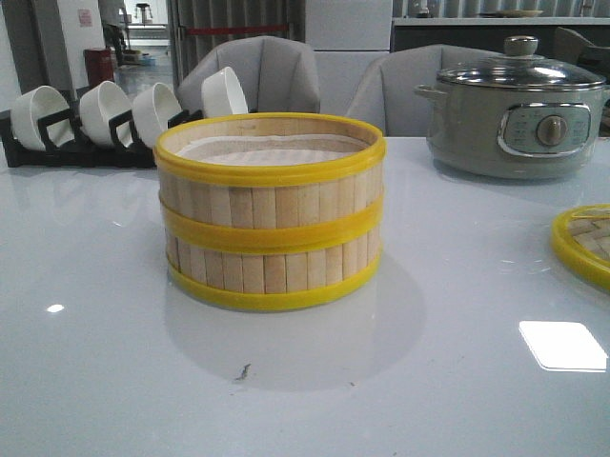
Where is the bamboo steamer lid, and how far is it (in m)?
(580, 235), 0.479 m
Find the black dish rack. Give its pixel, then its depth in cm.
(112, 151), 78.7 cm
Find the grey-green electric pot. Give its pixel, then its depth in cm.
(478, 132), 66.5 cm
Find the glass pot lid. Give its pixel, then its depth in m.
(521, 66), 0.697 m
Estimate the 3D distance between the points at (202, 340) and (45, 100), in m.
0.660
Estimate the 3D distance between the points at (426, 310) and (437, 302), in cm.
1.9
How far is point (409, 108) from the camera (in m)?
1.079
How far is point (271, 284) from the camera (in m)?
0.390
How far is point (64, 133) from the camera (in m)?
0.852
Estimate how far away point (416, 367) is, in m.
0.341
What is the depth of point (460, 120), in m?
0.682
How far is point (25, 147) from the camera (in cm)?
76.7
